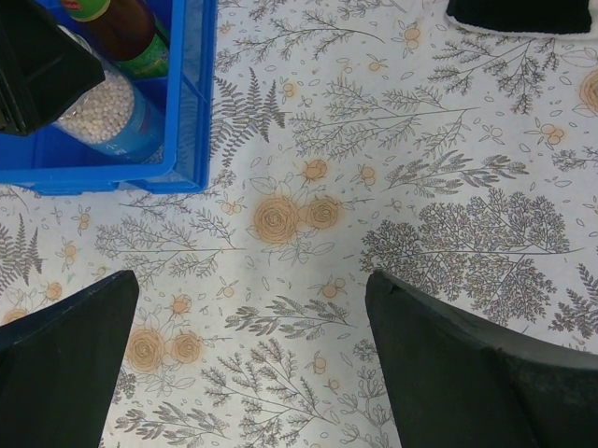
- How far should I advance the hand so its fingertips are level with the sauce bottle at pixel (x=120, y=22) in cm? Answer in JSON.
- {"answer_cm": 21.7}
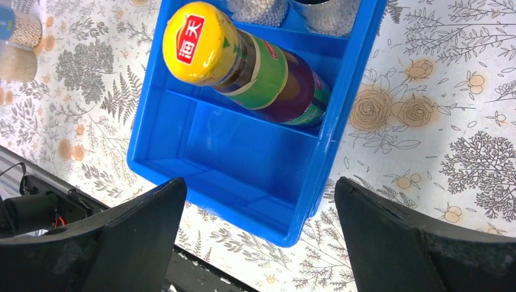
- How far should I advance the hand so its fingertips are level with the sauce bottle at pixel (x=219, y=58) in cm? Answer in JSON.
- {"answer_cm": 1.3}
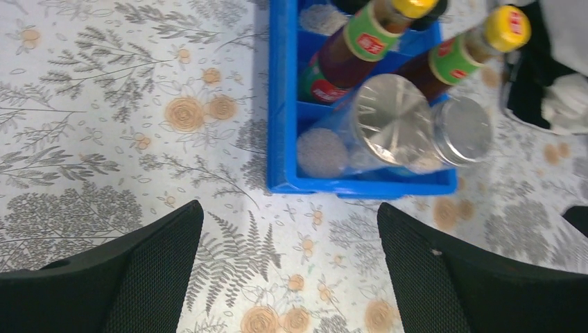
- How far should I advance the hand so its fingertips are level with the sauce bottle at pixel (x=346, y=59) in cm? Answer in JSON.
- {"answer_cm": 16.0}
